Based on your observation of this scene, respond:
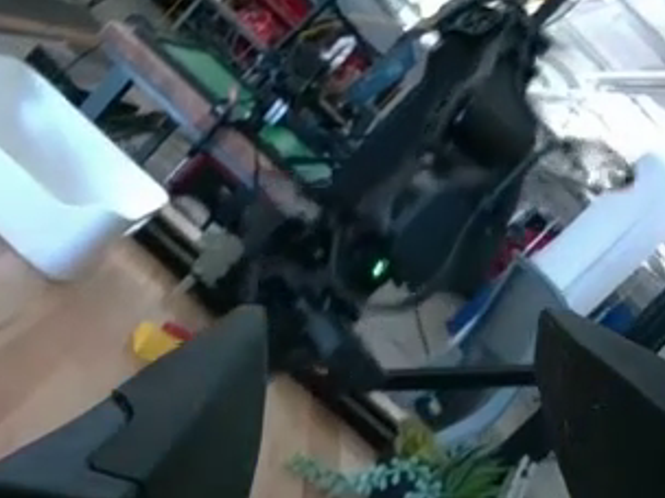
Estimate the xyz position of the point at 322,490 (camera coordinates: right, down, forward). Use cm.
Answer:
(-0.8, 21.8, 64.8)

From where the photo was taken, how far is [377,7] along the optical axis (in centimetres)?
453.2

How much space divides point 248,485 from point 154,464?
3.3cm

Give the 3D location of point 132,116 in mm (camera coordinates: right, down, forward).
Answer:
(-644, -428, 2287)

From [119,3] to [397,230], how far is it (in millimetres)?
4623

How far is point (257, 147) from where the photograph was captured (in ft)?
6.50

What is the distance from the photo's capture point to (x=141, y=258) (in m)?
0.74

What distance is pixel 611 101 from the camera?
4.47 meters

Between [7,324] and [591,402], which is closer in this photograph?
[591,402]

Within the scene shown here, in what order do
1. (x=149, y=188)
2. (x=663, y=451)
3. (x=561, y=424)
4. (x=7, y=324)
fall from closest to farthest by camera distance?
(x=663, y=451) → (x=561, y=424) → (x=7, y=324) → (x=149, y=188)

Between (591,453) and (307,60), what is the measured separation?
246.8cm

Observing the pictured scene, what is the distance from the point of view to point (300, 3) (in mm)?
4506

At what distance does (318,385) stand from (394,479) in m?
0.17

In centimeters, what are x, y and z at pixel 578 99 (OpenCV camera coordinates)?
(160.8, -97.8, 454.1)

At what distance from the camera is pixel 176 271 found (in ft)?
2.57

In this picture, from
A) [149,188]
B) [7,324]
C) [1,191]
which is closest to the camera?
[7,324]

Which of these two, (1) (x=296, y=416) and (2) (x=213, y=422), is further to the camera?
(1) (x=296, y=416)

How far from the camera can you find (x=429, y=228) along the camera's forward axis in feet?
1.45

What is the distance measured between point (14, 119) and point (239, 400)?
0.69m

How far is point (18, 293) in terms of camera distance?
0.53 m

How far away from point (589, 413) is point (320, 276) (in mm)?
411

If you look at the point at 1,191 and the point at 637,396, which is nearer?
the point at 637,396

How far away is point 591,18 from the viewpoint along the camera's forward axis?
4531 millimetres
